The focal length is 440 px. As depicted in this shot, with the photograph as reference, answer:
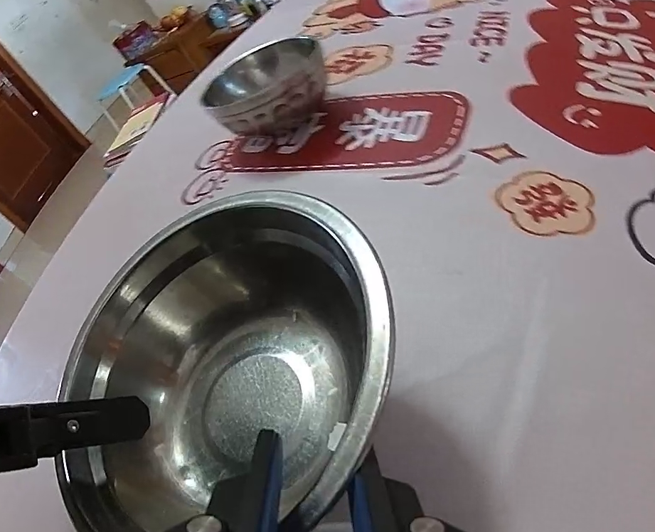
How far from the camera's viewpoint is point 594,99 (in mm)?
255

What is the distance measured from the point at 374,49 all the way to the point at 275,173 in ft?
0.632

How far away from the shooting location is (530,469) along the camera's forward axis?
0.144 meters

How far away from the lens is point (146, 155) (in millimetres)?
459

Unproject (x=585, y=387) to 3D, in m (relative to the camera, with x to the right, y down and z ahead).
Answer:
(0.109, 0.047, 0.155)

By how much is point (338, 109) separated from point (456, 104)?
10.0 centimetres

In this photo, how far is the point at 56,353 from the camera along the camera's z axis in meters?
0.311

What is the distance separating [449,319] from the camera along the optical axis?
0.653 feet

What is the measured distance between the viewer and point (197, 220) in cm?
18.1

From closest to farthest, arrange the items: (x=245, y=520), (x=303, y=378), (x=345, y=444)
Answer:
(x=245, y=520), (x=345, y=444), (x=303, y=378)

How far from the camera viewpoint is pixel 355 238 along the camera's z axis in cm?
13.7

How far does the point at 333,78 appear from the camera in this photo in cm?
39.2

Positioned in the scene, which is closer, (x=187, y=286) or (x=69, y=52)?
(x=187, y=286)

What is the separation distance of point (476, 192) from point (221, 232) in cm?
14.7

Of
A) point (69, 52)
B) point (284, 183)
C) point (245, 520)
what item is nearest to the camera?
point (245, 520)

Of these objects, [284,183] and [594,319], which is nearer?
[594,319]

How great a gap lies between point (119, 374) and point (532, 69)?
35.6cm

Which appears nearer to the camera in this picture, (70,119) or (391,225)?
(391,225)

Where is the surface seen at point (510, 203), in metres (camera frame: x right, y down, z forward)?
(0.102, -0.038, 0.228)

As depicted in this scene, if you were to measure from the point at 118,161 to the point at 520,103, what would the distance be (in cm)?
109.0

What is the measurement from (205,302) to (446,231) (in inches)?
5.20

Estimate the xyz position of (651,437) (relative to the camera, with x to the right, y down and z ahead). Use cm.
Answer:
(13.3, 6.3, 13.0)

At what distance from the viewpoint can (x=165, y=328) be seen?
0.196m
